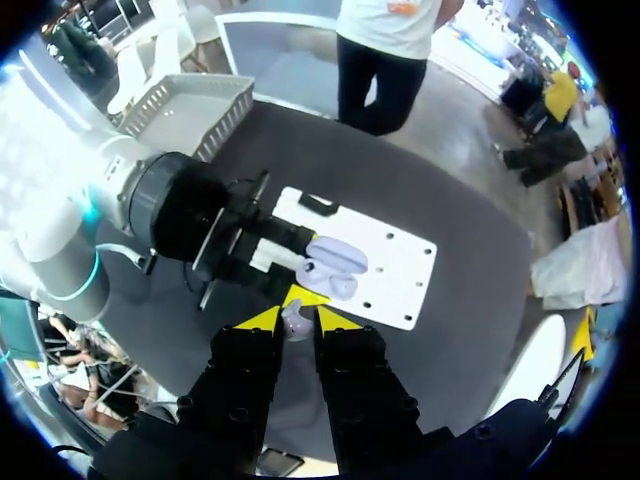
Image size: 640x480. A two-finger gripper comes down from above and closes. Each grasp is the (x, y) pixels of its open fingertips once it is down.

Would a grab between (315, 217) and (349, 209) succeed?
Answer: No

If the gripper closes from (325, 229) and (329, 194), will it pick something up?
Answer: Yes

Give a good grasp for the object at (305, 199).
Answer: [[298, 191], [340, 223]]

